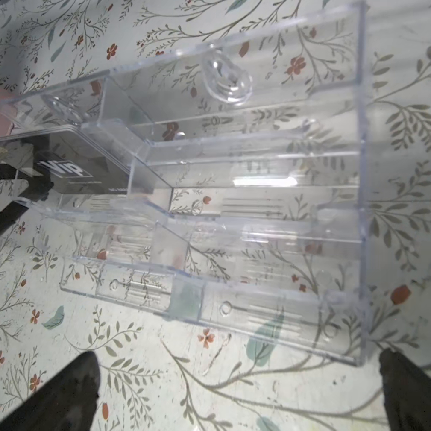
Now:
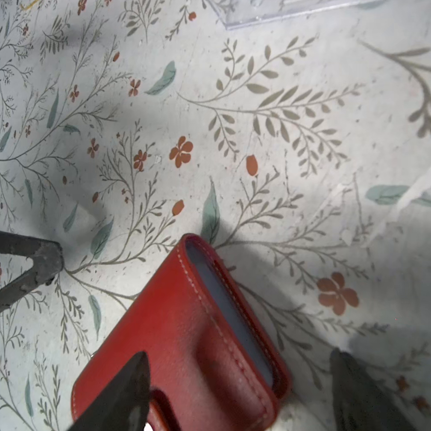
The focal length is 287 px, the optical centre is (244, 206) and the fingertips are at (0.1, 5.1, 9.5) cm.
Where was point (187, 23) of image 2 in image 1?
[73, 279]
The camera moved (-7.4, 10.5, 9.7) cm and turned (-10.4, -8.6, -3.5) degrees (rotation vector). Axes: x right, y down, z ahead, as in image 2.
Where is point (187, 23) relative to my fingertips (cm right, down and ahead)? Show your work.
Match in image 1: (73, 279)
Lens distortion: small, but non-square pixels can throw off triangulation
Estimated depth ≈ 17.1 cm
Right of the camera ≈ -3.4 cm
Down from the camera ≈ -10.1 cm
Offset = (right, down, depth) − fingertips = (-3.4, -10.1, 17.1) − (0.1, 5.1, 9.5) = (-3.5, -15.2, 7.6) cm
Is that point where the fingertips would close? no
